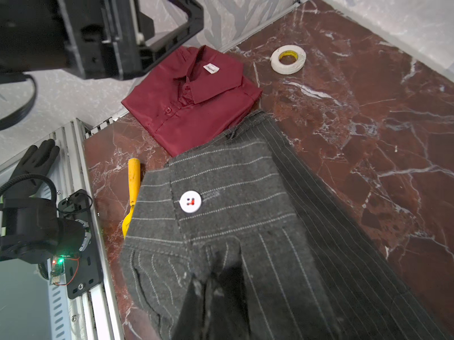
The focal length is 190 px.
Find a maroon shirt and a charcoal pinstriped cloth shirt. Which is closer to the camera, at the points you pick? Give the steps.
Maroon shirt: at (186, 103), depth ~ 44.0 cm
Charcoal pinstriped cloth shirt: at (345, 281), depth ~ 26.8 cm
Comparison: 26.8 < 44.0
Closer: charcoal pinstriped cloth shirt
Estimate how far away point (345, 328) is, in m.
0.250
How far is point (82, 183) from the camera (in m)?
0.459
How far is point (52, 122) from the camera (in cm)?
52.9
